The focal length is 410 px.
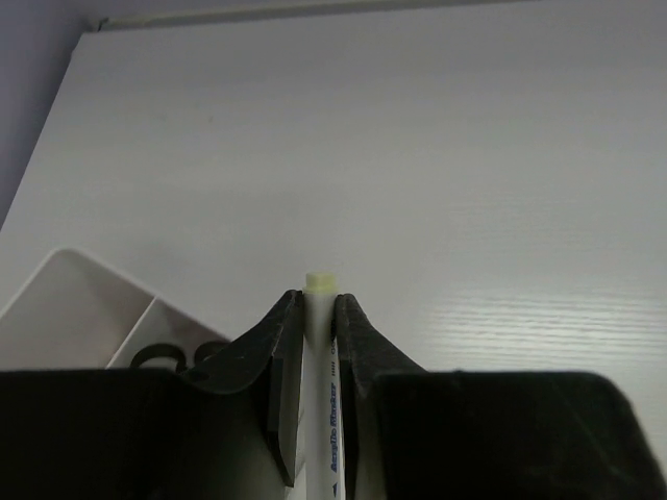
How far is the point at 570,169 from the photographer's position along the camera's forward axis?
31.9 centimetres

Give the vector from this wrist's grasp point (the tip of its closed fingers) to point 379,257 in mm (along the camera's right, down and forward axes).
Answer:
(39, -15, 158)

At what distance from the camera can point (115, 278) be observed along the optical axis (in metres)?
0.201

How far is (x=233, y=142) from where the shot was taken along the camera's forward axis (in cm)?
36.9

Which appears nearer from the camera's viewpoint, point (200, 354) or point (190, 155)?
point (200, 354)

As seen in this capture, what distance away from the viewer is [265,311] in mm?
301

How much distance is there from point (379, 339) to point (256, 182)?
276 mm

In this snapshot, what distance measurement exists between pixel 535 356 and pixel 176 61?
430 millimetres

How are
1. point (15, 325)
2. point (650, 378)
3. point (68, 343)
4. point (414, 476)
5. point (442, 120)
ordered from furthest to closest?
point (442, 120) → point (650, 378) → point (68, 343) → point (15, 325) → point (414, 476)

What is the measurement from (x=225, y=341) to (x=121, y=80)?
356 mm

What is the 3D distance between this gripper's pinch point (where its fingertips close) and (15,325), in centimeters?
14.7

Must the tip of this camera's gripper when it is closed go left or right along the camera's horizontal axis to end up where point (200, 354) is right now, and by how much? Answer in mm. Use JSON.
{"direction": "left", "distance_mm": 61}

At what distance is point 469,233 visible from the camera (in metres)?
0.307

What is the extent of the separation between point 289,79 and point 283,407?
14.48 inches

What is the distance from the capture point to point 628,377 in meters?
0.256

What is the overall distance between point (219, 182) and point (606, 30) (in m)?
0.379

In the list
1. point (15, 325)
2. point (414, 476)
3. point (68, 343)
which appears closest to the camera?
point (414, 476)

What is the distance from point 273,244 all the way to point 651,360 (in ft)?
0.888

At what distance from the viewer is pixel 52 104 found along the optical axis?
43.3 cm

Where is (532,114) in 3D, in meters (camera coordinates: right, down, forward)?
(0.166, -0.121, 0.344)

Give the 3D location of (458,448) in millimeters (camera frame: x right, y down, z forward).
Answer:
(9, 14, 30)

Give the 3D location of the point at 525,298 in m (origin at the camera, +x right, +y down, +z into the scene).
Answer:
(0.132, 0.030, 0.283)

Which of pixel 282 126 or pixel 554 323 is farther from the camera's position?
pixel 282 126

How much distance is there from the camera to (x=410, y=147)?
345 mm

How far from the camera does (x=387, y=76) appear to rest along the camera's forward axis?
0.380 m

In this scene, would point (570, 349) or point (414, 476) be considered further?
point (570, 349)

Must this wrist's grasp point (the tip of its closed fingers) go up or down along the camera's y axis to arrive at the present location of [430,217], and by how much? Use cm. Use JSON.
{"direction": "up", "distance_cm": 4.6}
